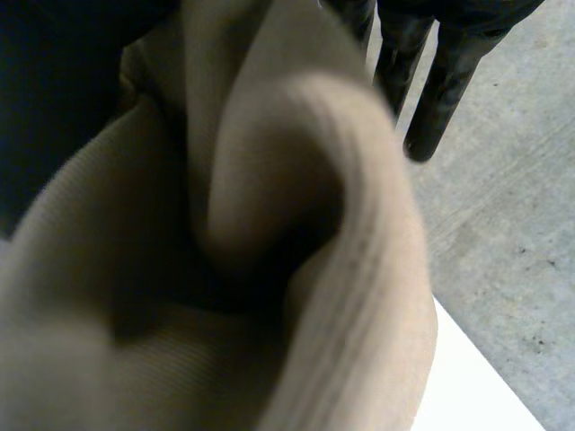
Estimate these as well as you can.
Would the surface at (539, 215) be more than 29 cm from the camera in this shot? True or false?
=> True.
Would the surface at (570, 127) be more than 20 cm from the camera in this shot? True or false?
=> True.
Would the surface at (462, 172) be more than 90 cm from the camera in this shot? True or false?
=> False.
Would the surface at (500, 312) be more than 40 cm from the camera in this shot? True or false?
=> True.
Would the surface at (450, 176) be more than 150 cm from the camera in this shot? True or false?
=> False.
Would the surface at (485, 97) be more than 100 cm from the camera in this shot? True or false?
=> False.
